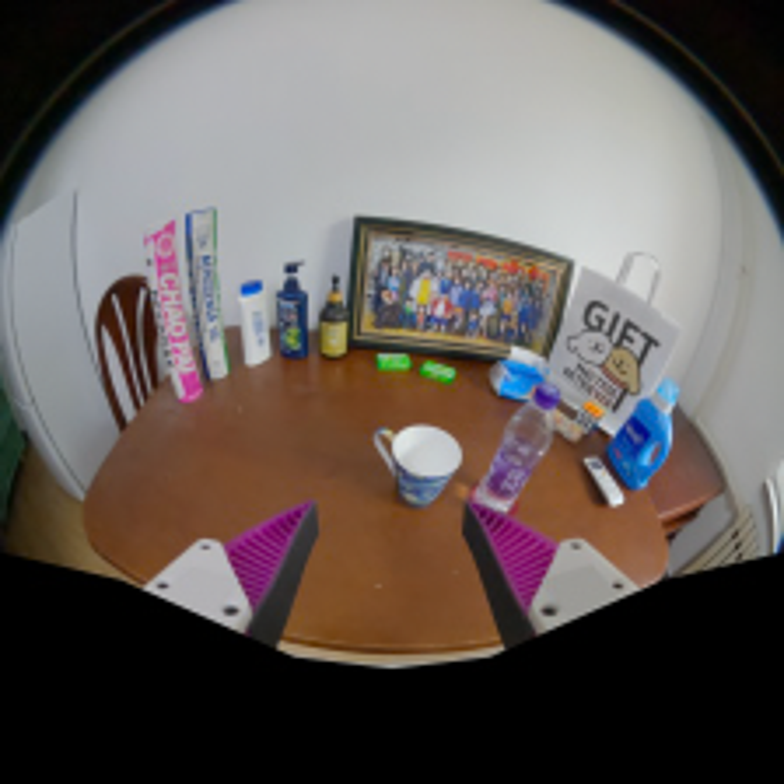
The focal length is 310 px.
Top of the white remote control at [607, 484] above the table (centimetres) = 3
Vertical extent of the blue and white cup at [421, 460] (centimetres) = 11
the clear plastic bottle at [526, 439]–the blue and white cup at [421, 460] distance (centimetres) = 17
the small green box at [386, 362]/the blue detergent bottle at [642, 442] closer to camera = blue detergent bottle
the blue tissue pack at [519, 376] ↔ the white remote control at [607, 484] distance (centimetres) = 33
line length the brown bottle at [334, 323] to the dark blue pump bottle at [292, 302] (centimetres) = 11
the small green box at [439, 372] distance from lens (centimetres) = 73
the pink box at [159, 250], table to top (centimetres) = 35
